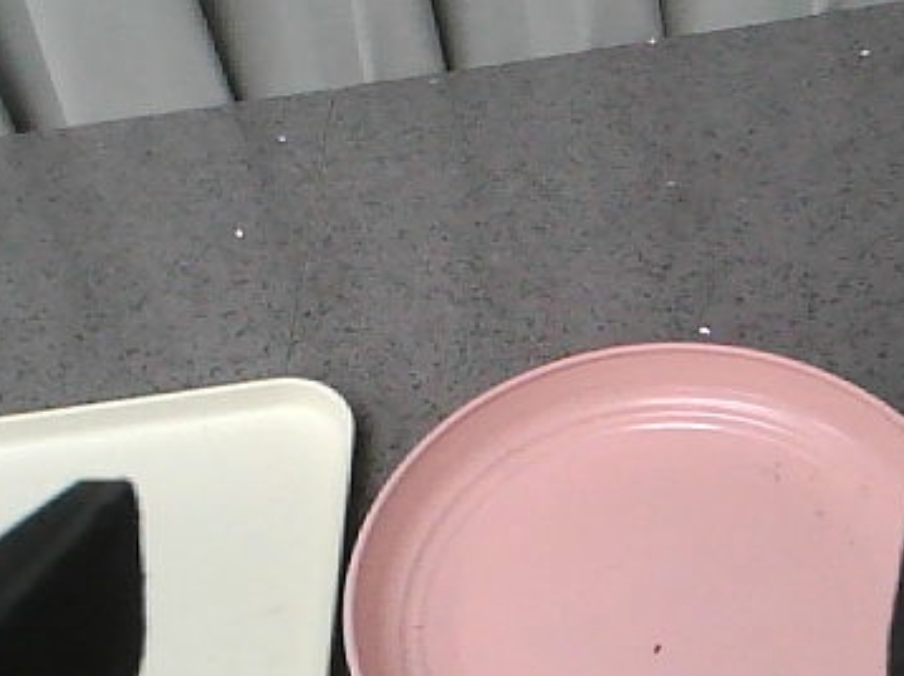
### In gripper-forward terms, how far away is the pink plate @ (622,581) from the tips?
About 24.8 centimetres.

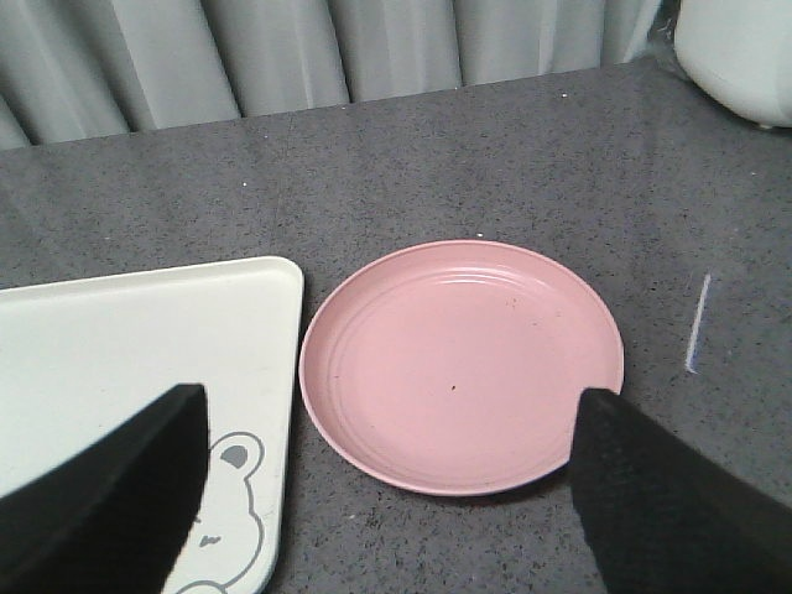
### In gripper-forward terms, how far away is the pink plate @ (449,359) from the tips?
About 25.7 centimetres.

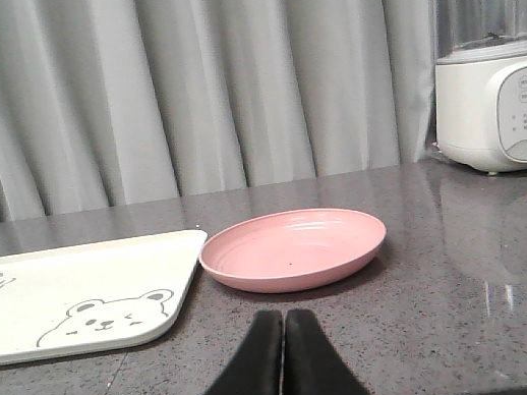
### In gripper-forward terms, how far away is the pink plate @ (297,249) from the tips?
About 41.5 centimetres.

